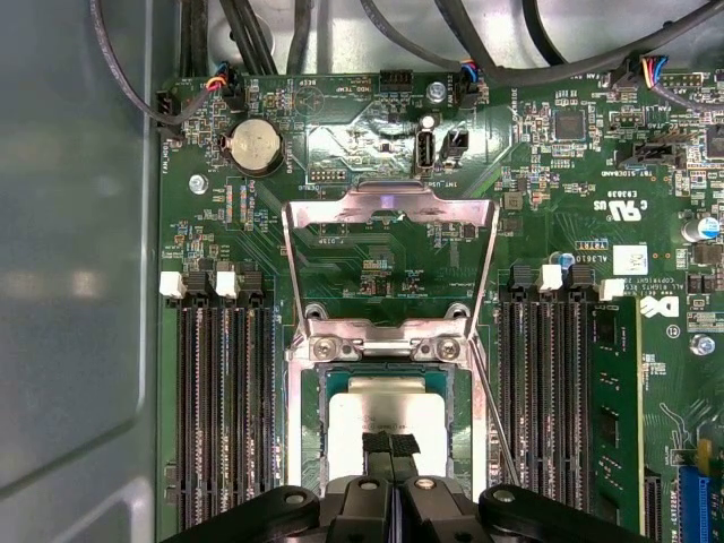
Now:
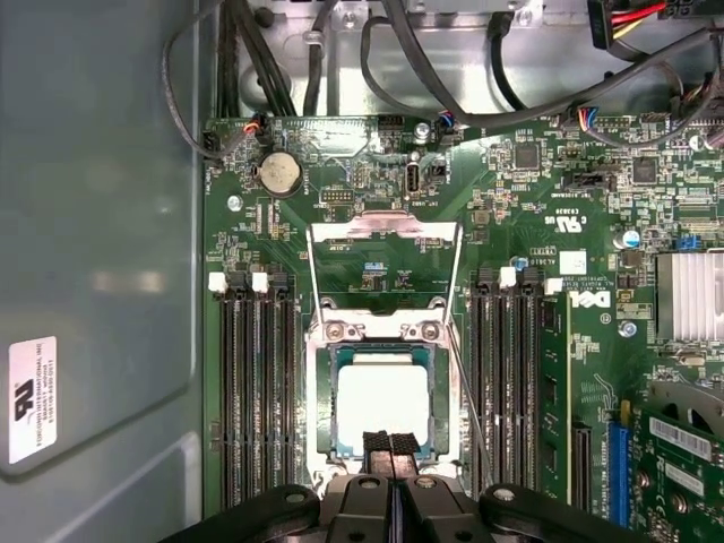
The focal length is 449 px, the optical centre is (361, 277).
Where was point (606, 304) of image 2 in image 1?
[674, 313]
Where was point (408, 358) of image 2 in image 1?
[420, 383]
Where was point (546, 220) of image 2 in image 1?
[596, 205]
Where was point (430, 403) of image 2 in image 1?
[448, 441]
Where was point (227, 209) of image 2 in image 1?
[189, 192]
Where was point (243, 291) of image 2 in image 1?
[205, 295]
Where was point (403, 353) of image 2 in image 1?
[413, 377]
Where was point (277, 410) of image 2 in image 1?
[251, 449]
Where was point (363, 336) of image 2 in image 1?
[361, 354]
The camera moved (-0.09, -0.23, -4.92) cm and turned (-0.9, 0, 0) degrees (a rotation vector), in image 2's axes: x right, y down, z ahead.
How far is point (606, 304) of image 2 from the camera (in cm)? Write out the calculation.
Match in image 1: (674, 313)
Lens distortion: small
Without the rotation = (674, 313) rotated by (0.9, 0, 0) degrees = (674, 306)
Disparity in x = 674 - 606 = 68 px
Pixels from centre = 674 - 361 = 313 px
Depth = (focal length * move right - pixels from centre * move ahead) / disparity = (449 * (-0.09) - 313 * (-4.92)) / 68 = (-40.41 - (-1539.96)) / 68 = 1499.55 / 68 = 22.1 cm
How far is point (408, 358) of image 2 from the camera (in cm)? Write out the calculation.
Match in image 1: (420, 383)
Lens distortion: small
Without the rotation = (420, 383) rotated by (0.9, 0, 0) degrees = (420, 376)
Disparity in y = 376 - 358 = 18 px
Pixels from centre = 376 - 277 = 99 px
Depth = (focal length * move down - pixels from centre * move ahead) / disparity = (449 * (-0.23) - 99 * (-4.92)) / 18 = (-103.27 - (-487.08)) / 18 = 383.81 / 18 = 21.3 cm
